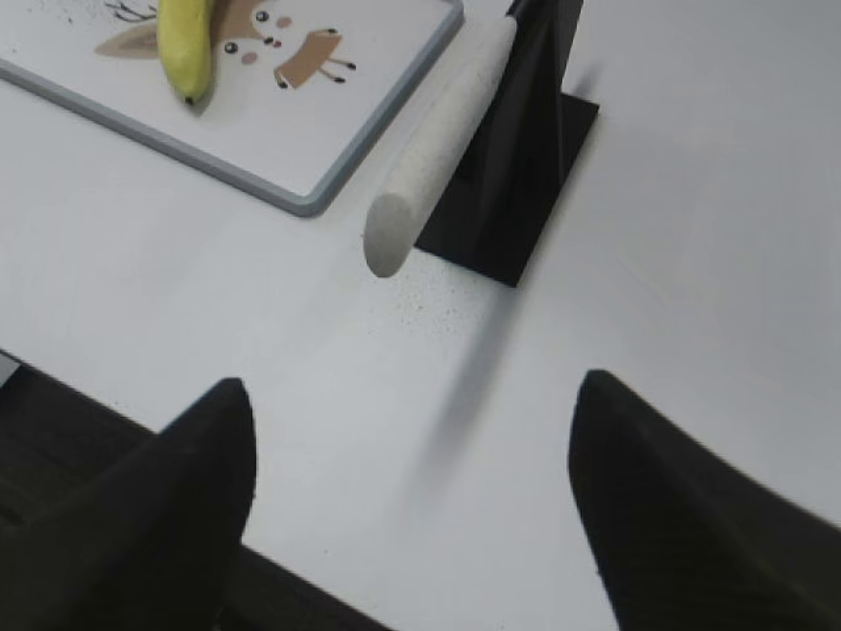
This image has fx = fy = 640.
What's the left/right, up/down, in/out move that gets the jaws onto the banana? left: 14.3 cm; up: 4.0 cm; forward: 35.4 cm
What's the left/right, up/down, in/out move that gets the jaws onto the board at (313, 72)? left: 6.5 cm; up: 2.5 cm; forward: 37.8 cm
